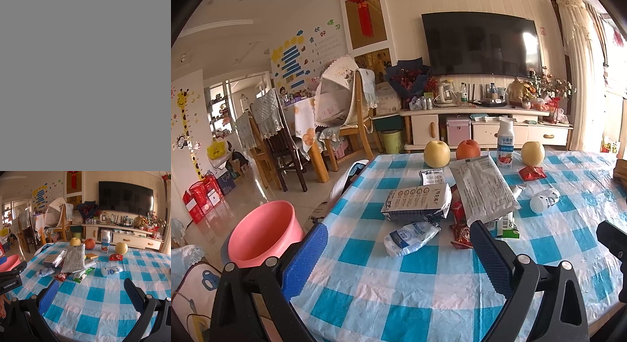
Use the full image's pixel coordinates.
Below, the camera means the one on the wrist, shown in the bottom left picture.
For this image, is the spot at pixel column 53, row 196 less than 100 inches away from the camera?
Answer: yes
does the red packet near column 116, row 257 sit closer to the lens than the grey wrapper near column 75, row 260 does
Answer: no
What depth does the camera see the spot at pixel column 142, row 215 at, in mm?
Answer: Looks like 1234 millimeters.
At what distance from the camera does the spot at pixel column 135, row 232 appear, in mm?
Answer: 1281 millimeters from the camera.
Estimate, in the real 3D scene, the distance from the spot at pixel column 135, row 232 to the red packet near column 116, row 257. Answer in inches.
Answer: Roughly 49.9 inches.
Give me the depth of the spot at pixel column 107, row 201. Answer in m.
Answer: 1.340 meters, roughly.
